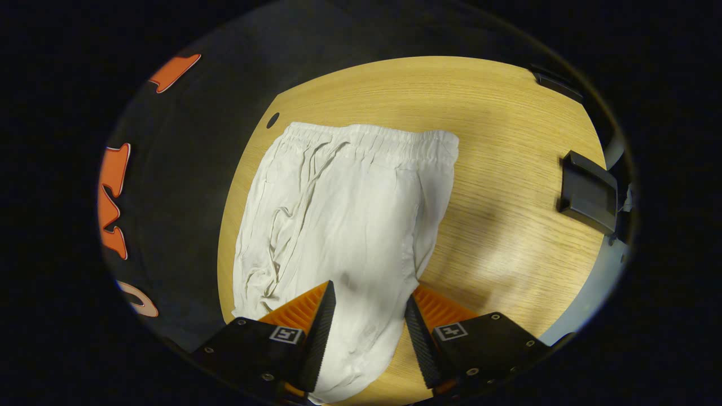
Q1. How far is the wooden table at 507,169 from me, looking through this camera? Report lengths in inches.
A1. 4.2 inches.

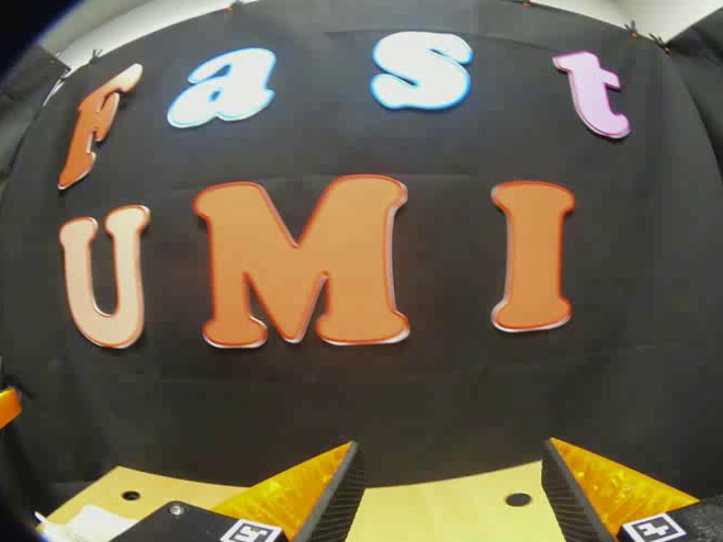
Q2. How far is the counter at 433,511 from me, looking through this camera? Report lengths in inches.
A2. 20.7 inches.

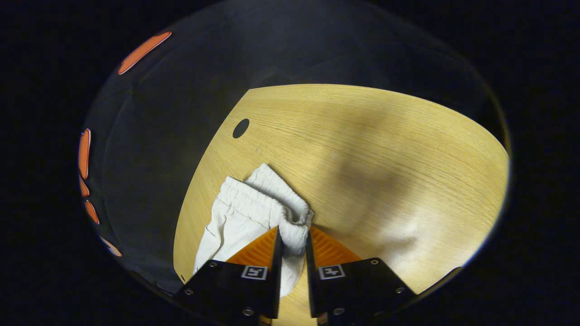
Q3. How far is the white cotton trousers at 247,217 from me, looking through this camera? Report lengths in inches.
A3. 7.0 inches.

